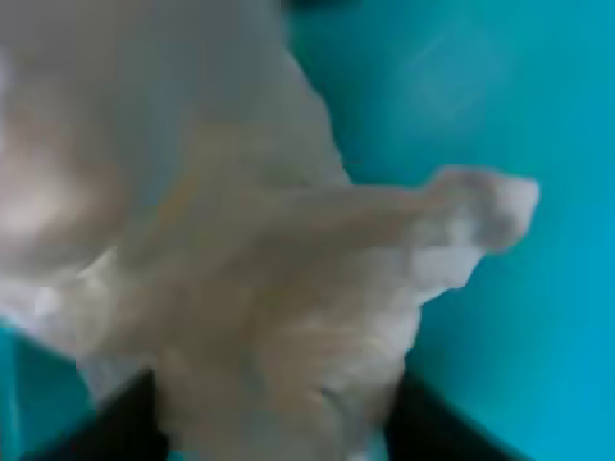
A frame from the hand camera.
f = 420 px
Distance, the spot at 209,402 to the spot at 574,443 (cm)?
8.7
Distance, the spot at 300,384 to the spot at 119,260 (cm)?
4.9
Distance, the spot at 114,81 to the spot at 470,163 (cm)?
7.9
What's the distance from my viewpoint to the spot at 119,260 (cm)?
9.3
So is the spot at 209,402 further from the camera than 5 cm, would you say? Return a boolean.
True
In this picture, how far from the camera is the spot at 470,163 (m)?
0.089
